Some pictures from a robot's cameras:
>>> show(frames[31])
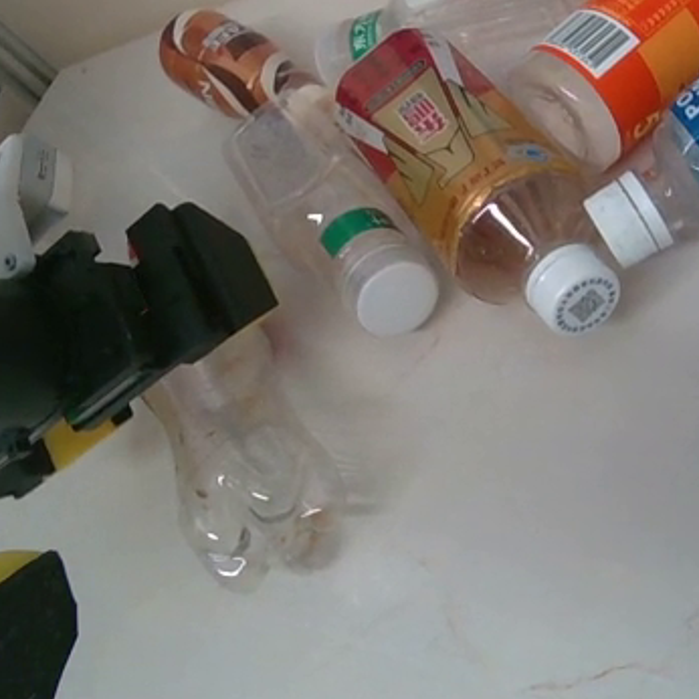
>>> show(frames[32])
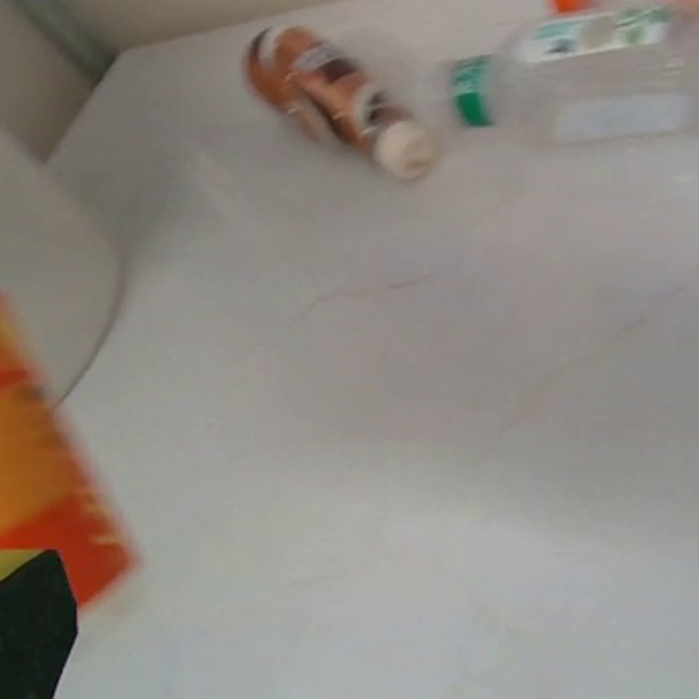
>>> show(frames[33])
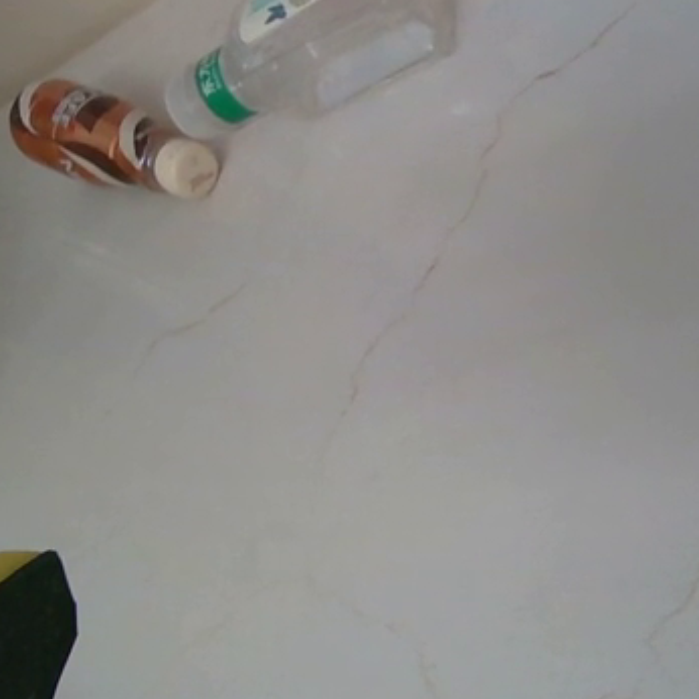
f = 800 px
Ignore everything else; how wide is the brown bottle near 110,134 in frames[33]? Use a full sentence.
The breadth of the brown bottle near 110,134 in frames[33] is about 5.4 cm.

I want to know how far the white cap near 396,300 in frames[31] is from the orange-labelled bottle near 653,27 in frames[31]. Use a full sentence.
The Euclidean distance from the white cap near 396,300 in frames[31] to the orange-labelled bottle near 653,27 in frames[31] measures 14.9 cm.

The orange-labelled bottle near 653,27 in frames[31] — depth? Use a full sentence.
The image puts the orange-labelled bottle near 653,27 in frames[31] at a depth of 30.9 cm.

